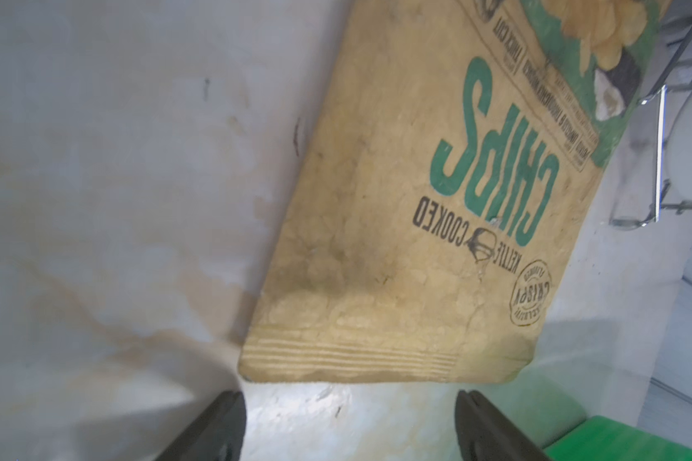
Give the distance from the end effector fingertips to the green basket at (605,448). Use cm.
~33.2cm.

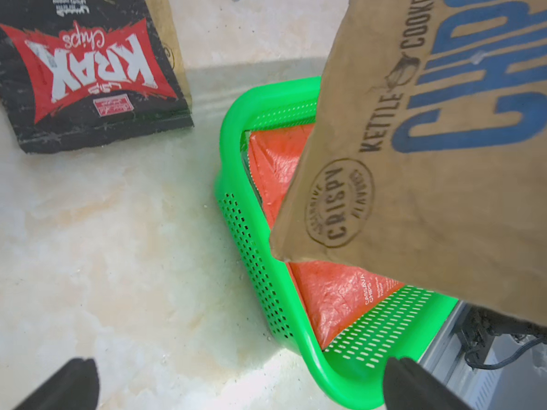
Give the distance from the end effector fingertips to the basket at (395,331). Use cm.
~27.5cm.

